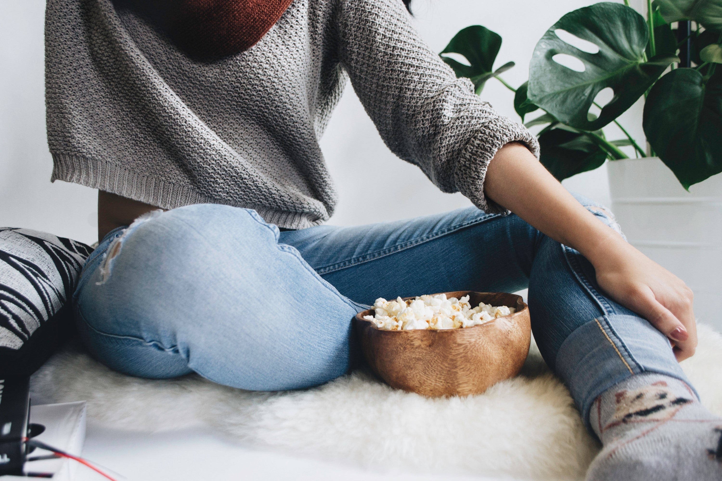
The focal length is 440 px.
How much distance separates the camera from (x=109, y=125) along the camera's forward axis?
0.71 m

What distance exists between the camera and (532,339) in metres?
0.72

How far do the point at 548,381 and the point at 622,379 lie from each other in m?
0.10

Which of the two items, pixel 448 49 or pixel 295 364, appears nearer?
pixel 295 364

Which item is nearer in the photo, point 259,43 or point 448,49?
point 259,43

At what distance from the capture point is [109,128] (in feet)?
2.33

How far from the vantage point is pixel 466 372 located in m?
0.46

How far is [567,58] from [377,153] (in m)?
0.71

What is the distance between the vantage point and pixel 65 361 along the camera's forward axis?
2.01ft

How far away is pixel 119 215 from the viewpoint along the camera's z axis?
2.40ft

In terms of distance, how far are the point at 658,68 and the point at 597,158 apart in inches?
12.1

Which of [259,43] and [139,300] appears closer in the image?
[139,300]

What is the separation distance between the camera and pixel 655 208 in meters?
1.05

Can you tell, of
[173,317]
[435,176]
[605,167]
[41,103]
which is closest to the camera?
[173,317]

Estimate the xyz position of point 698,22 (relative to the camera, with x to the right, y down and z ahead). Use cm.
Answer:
(67, -43, 88)

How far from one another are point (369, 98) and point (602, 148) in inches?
29.9

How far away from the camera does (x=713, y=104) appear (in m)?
0.82

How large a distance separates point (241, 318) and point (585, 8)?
0.93 metres

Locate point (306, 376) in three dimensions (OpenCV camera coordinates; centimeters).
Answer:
(-6, 16, 52)

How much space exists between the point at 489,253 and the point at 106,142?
0.63 metres

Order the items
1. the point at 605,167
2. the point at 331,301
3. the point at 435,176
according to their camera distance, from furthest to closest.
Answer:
the point at 605,167, the point at 435,176, the point at 331,301

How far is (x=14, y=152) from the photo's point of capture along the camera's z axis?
111 cm

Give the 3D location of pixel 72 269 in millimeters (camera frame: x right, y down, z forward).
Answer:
(-428, 43, 656)
